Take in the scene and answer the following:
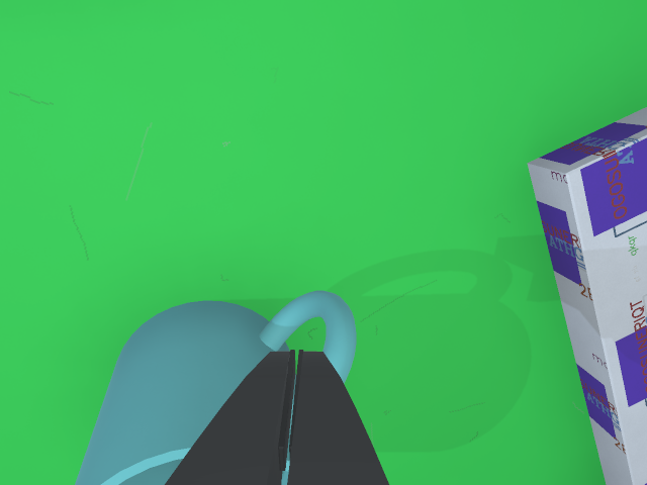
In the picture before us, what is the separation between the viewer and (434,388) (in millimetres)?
253

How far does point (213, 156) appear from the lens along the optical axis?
19.5 cm

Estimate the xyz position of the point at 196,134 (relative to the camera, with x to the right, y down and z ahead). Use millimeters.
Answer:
(-49, -42, 191)

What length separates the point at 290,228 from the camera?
211mm

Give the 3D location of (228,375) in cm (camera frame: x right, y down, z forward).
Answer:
(-3.1, 4.3, 16.2)

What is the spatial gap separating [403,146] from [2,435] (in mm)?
212

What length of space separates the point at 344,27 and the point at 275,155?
5.5cm

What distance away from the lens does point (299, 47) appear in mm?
189

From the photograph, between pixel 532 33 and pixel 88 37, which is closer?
pixel 88 37

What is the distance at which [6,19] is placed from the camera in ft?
0.55

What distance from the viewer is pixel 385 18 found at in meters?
0.19

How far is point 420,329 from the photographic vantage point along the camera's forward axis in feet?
0.79

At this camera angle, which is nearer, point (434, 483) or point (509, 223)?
point (509, 223)

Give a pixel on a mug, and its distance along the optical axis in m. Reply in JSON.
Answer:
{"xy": [194, 380], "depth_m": 0.156}

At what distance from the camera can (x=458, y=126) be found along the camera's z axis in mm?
212

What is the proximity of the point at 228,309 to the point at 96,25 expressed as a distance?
11.7cm

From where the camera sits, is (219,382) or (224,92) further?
(224,92)

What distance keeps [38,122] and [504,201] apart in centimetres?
19.5
